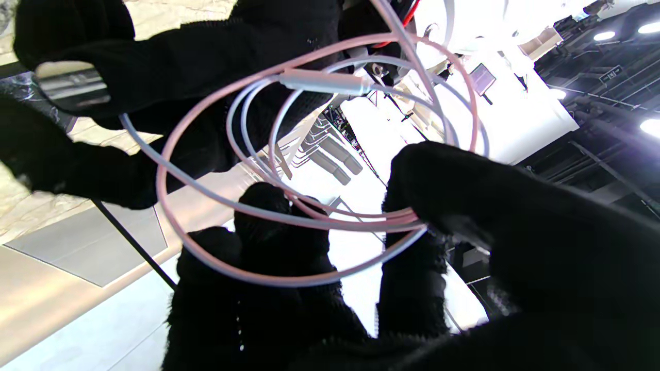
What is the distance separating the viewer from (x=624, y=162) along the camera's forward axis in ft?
9.583

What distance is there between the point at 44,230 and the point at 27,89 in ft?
0.966

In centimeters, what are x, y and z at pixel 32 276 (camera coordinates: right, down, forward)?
(-41.2, 12.7, 38.3)

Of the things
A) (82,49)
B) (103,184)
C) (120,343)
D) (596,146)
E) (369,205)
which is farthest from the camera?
(596,146)

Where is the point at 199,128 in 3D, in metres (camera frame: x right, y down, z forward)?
(-0.059, -0.026, 0.127)

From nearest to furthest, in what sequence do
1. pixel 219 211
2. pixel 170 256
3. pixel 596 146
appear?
pixel 170 256, pixel 219 211, pixel 596 146

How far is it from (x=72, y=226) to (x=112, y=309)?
5.62 inches

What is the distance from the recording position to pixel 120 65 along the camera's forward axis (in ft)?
0.276

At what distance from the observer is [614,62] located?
327.9 centimetres

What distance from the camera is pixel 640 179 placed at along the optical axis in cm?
272.2

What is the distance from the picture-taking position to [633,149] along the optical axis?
285.8cm

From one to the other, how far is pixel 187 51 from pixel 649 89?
4.475 m

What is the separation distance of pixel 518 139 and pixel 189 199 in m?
4.131

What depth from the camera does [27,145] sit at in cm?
9.1

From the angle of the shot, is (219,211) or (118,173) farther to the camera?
(219,211)

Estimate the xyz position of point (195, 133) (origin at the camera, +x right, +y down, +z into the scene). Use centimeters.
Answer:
(-6.0, -2.3, 12.6)

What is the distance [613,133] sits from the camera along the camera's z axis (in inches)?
122.22

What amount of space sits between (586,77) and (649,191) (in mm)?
1771

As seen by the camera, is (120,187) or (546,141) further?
(546,141)

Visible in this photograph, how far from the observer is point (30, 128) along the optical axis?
3.58 inches

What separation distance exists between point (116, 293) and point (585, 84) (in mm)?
5029

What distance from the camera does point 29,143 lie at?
9.1 cm

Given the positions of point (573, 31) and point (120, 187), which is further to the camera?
point (573, 31)
